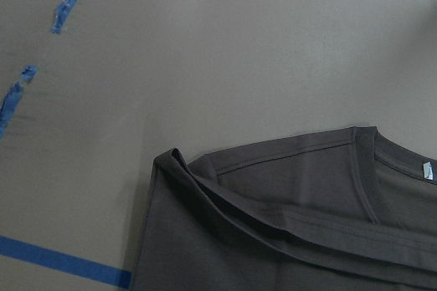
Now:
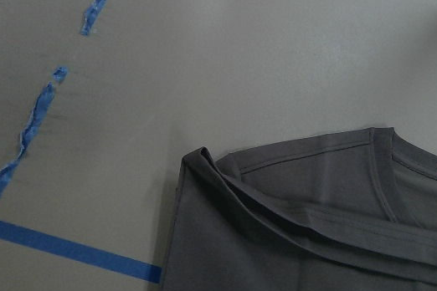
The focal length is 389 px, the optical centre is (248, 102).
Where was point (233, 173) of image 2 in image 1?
[209, 174]
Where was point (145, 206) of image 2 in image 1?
[115, 209]
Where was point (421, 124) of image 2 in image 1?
[405, 123]
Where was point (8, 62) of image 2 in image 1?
out of view
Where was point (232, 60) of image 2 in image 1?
[209, 58]
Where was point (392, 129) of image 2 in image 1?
[374, 128]
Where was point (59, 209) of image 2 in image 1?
[24, 213]
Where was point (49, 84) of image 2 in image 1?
[17, 84]
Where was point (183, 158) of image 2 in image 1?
[155, 160]
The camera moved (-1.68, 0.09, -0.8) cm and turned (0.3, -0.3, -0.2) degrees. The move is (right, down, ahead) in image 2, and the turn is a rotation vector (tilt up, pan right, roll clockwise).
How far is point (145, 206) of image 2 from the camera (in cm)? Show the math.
In image 1: (115, 209)
Lens distortion: small
With the camera's turn undone = (115, 209) rotated by (-0.3, 0.3, 0.2) degrees = (117, 211)
Parallax in x = 117 − 145 = -28 px
Pixels from centre = 117 − 248 = -131 px
Depth = (focal length × move right − pixels from centre × move ahead) / parallax = (389 × (-1.68) − (-131) × (-0.8)) / (-28) = (-653.52 − 104.8) / (-28) = -758.32 / (-28) = 27.1 cm
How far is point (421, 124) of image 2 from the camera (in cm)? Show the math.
In image 1: (405, 123)
Lens distortion: small
With the camera's turn undone = (405, 123) rotated by (-0.3, 0.3, 0.2) degrees = (407, 126)
Parallax in x = 407 − 421 = -14 px
Pixels from centre = 407 − 248 = 159 px
Depth = (focal length × move right − pixels from centre × move ahead) / parallax = (389 × (-1.68) − 159 × (-0.8)) / (-14) = (-653.52 − (-127.2)) / (-14) = -526.32 / (-14) = 37.6 cm
